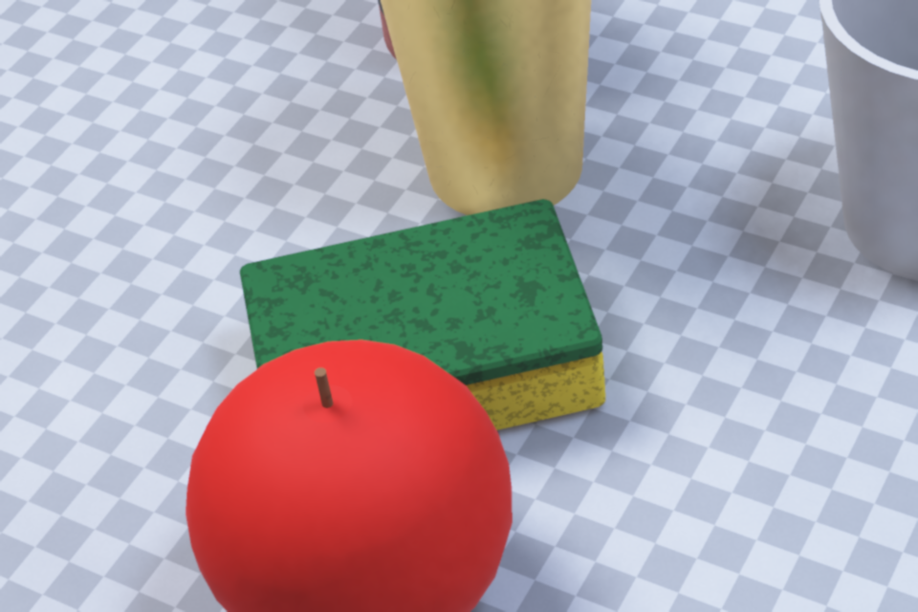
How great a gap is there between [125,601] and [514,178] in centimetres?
15.9

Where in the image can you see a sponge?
[448,307]

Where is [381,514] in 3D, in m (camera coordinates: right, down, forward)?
(-0.016, 0.043, 0.371)

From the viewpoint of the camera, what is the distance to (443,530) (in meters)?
0.377

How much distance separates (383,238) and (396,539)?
0.404ft

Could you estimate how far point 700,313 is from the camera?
1.581 ft

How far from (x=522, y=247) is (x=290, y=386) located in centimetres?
10.2

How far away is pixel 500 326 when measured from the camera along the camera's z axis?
449 millimetres

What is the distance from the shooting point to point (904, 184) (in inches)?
17.89

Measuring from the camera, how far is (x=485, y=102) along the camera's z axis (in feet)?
1.568

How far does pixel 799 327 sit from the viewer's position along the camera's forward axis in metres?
0.475

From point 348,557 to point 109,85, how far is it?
255 mm

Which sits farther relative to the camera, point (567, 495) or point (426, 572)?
point (567, 495)

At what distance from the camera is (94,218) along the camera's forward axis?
20.96 inches

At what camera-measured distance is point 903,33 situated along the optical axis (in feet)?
1.586

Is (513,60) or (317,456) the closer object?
(317,456)

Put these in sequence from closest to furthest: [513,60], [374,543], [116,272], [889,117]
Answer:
[374,543]
[889,117]
[513,60]
[116,272]

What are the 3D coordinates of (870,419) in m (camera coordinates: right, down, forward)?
(0.103, 0.028, 0.451)
